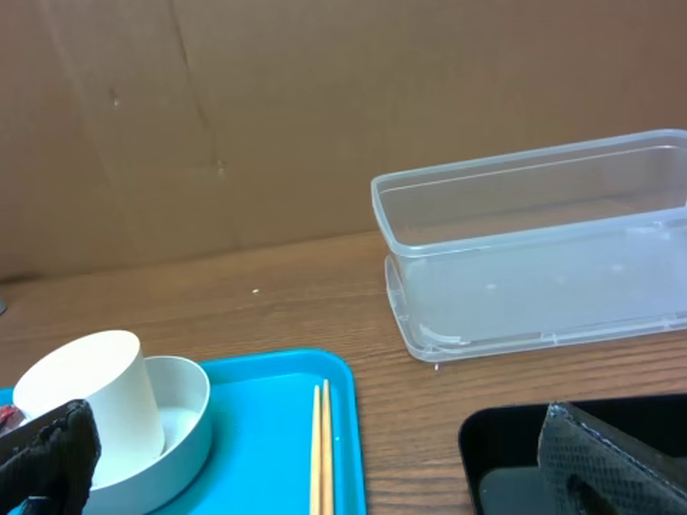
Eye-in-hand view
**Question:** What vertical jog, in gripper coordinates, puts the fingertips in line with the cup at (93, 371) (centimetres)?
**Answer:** 11.6 down

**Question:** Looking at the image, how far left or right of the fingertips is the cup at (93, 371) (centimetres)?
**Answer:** 14.1 to the left

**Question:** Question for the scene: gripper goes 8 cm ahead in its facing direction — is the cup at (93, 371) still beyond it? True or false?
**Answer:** true

